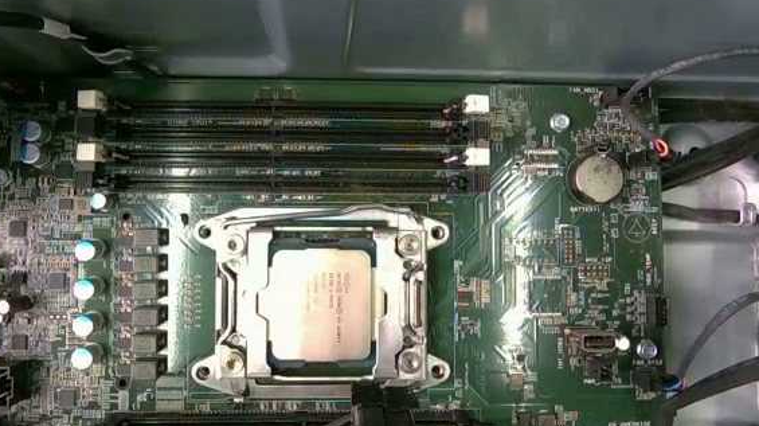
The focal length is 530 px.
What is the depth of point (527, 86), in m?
0.224
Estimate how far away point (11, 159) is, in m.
0.212
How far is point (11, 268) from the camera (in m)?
0.210
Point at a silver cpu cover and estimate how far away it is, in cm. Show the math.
Position in the image: (321, 288)
Edges: (216, 301), (425, 301)
Apparent span = 425 − 216 = 209 px
True span ≈ 8.2 cm
Depth = focal length × true span / apparent span = 530 × 8.2 / 209 = 20.8 cm
